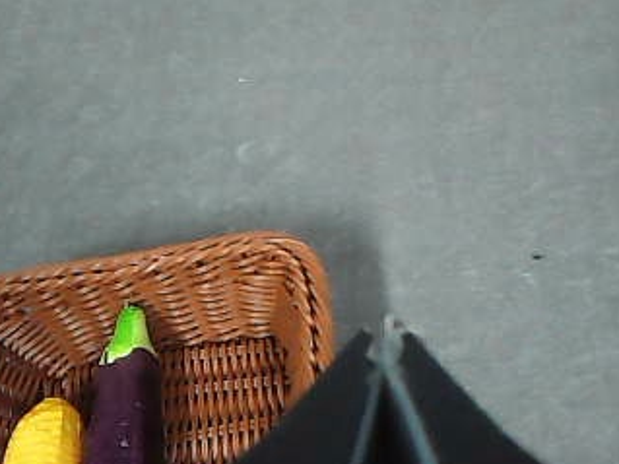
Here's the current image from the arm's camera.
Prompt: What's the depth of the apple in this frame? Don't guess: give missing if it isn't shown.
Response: missing

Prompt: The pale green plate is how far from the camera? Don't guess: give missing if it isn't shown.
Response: missing

Prompt: Find the yellow vegetable and give the pixel. Don't guess: give missing if it isn't shown.
Response: x=41, y=455

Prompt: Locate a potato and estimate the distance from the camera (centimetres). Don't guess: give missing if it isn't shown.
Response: missing

Prompt: Judging by depth only, is the surface at x=402, y=20 nearer to the viewer than the surface at x=369, y=395? Answer yes or no.
Response: no

Prompt: Checking: how far is the purple eggplant from my camera right now? Don't guess: give missing if it isn't shown.
Response: 42.4 centimetres

Prompt: Can the camera see the basket right now? Answer yes or no.
Response: yes

